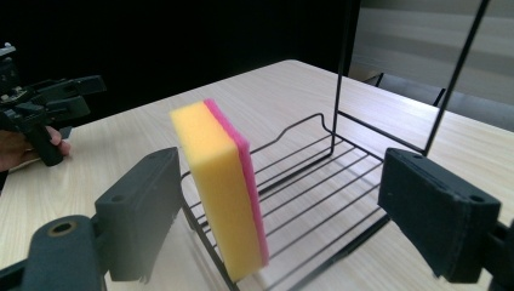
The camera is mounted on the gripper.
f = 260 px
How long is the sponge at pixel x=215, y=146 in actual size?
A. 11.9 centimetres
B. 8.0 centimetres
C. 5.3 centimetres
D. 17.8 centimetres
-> A
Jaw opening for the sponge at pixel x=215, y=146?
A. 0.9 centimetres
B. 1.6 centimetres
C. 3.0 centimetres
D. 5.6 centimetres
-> C
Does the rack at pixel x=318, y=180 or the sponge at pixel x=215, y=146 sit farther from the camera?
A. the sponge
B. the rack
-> B
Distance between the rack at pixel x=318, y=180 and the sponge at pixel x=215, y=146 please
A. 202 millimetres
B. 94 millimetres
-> A
